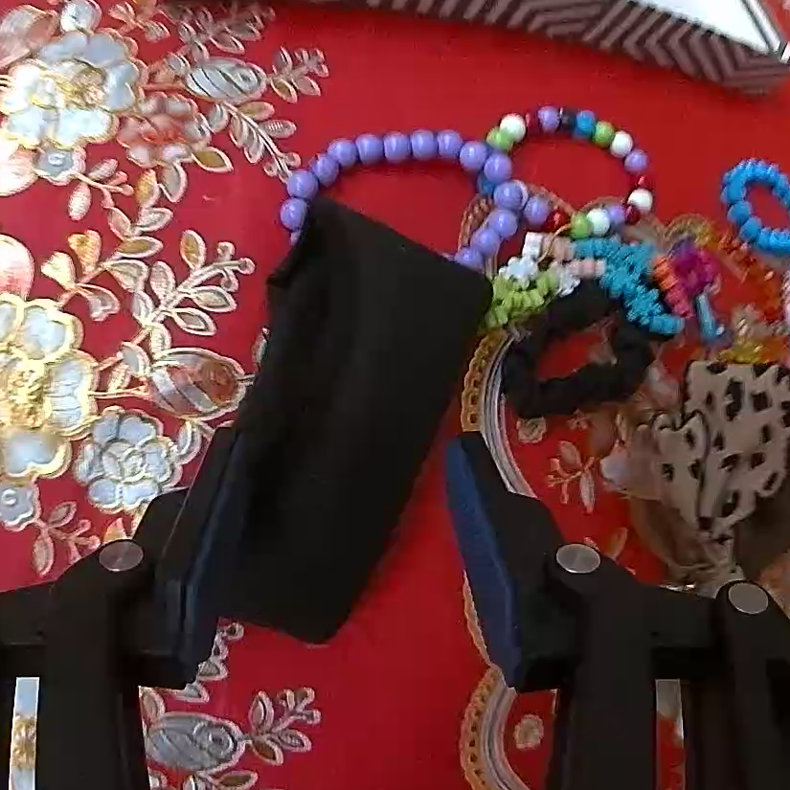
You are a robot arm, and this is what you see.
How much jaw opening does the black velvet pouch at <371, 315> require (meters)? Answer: Approximately 0.046 m.
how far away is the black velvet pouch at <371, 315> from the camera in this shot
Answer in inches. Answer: Approximately 5.5 in.
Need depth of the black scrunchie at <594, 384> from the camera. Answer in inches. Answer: Approximately 6.7 in.
